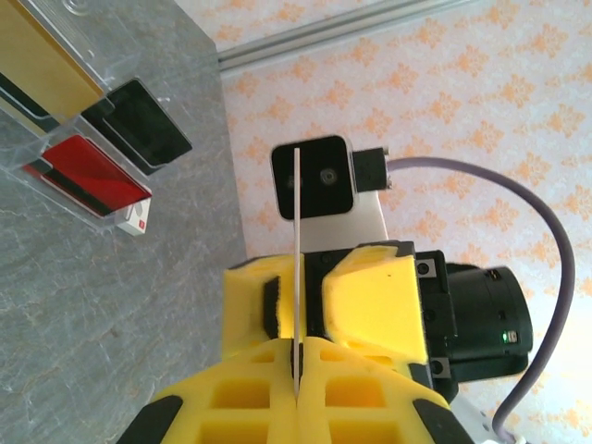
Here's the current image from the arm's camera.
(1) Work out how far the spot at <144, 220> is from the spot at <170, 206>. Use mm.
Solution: 81 mm
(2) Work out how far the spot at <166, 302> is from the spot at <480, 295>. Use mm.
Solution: 345 mm
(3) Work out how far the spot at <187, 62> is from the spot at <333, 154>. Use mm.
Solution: 498 mm
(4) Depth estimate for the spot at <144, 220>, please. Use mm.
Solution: 398 mm
